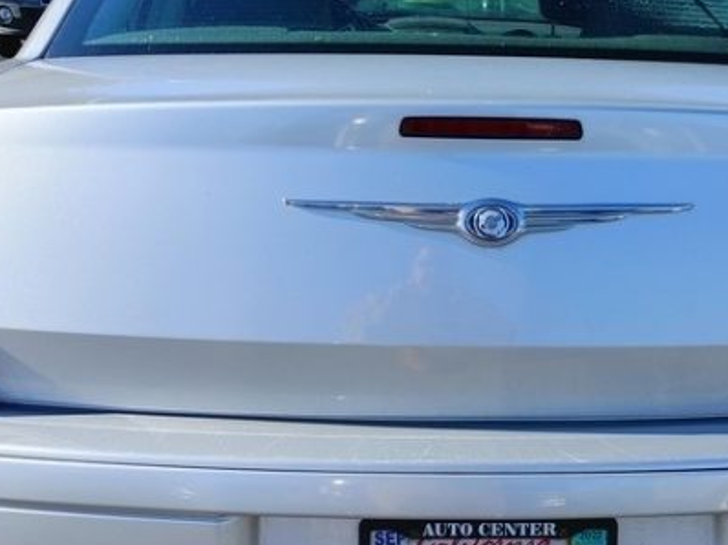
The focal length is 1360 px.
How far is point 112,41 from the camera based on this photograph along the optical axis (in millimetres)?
2574

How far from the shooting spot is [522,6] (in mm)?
2752

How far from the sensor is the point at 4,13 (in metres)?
13.1

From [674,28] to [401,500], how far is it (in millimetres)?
1287

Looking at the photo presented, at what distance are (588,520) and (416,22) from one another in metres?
1.15

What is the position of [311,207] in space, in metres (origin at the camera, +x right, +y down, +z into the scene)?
(-0.07, -0.09, 1.92)

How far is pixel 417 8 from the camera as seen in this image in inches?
107

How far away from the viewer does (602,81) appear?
218 centimetres

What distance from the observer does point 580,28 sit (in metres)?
2.68

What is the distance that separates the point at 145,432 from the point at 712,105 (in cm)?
97

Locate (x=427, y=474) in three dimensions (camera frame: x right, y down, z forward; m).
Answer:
(0.09, 0.28, 1.85)

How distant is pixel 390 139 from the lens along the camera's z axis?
1933 mm

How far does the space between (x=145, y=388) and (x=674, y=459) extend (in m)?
0.76

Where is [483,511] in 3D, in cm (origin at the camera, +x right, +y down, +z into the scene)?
(16, 33, 185)

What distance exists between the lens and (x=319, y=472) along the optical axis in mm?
1851

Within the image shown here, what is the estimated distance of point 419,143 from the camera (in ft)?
6.34

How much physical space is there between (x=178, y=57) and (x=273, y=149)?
540mm

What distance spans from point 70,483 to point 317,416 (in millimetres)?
349
